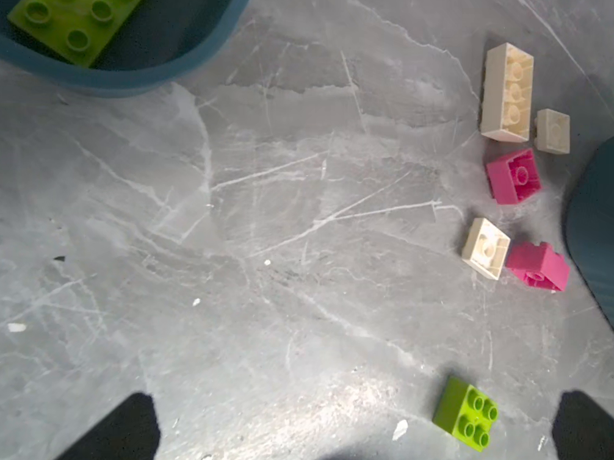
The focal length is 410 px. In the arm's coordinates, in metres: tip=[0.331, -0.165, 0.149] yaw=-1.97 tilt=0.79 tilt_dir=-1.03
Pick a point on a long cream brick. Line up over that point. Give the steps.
Long cream brick: at (508, 92)
Where the gripper would land: (222, 325)
Offset right in the picture ≈ 0.193 m
Offset up in the picture ≈ 0.143 m
Picture right, in the arm's axes = (cos(yaw), sin(yaw)) = (cos(-1.97), sin(-1.97)) = (-0.389, -0.921)
Picture up, in the arm's axes = (-sin(yaw), cos(yaw)) = (0.921, -0.389)
Move = offset right * picture right + offset up * picture up = 0.193 * (-0.389, -0.921) + 0.143 * (0.921, -0.389) = (0.057, -0.233) m
Target = tip + move = (0.331, -0.165) + (0.057, -0.233) = (0.388, -0.398) m
Distance to move = sqrt(0.057^2 + (-0.233)^2) = 0.240 m
Lined up before moving (within 0.02 m)? 0.240 >= 0.02, so no
